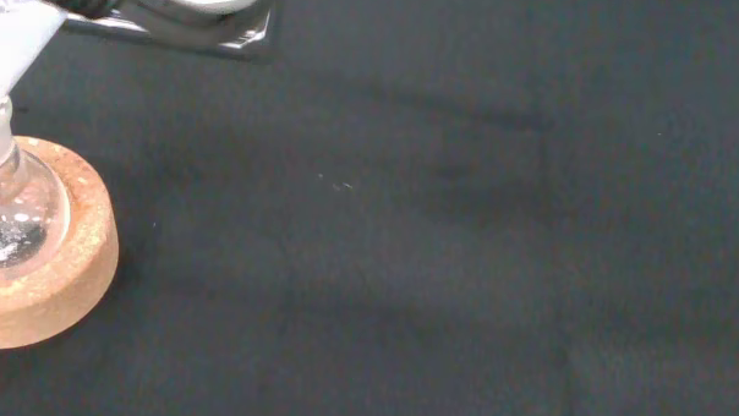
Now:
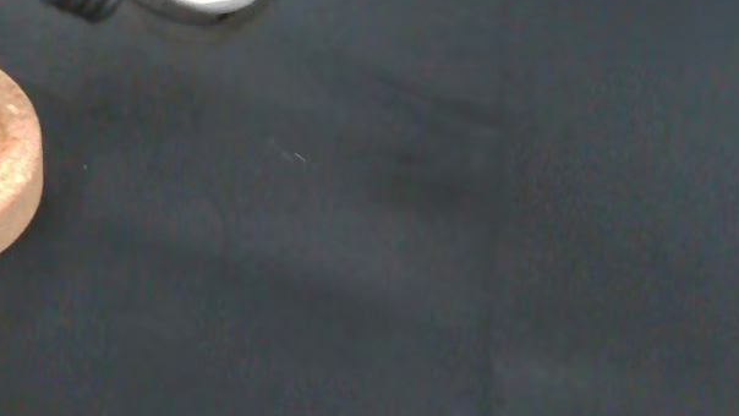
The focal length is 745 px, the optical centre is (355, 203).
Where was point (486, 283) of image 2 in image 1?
[549, 280]
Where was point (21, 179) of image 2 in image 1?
[97, 240]
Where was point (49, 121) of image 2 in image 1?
[116, 187]
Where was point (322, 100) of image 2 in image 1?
[363, 131]
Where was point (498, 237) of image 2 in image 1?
[555, 235]
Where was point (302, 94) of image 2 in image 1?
[343, 129]
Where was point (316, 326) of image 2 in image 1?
[387, 342]
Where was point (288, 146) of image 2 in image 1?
[336, 178]
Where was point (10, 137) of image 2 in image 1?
[83, 206]
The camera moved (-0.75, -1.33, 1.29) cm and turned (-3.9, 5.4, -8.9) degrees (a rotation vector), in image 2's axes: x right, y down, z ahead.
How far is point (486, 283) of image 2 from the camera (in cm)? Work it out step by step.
Same point in image 1: (549, 280)
Lens distortion: small
With the camera's turn undone = (549, 280) rotated by (3.9, -5.4, 8.9) degrees = (465, 251)
Disparity in y = 251 - 283 = -32 px
Pixels from centre = 251 - 203 = 48 px
Depth = (focal length × move down - pixels from centre × move ahead) / disparity = (745 × (-1.33) - 48 × 1.29) / (-32) = (-990.85 - 61.92) / (-32) = -1052.77 / (-32) = 32.9 cm
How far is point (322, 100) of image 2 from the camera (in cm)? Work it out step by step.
Same point in image 1: (363, 131)
Lens distortion: small
With the camera's turn undone = (363, 131) rotated by (3.9, -5.4, 8.9) degrees = (308, 76)
Disparity in y = 76 - 100 = -24 px
Pixels from centre = 76 - 203 = -127 px
Depth = (focal length × move down - pixels from centre × move ahead) / disparity = (745 × (-1.33) - (-127) × 1.29) / (-24) = (-990.85 - (-163.83)) / (-24) = -827.02 / (-24) = 34.5 cm
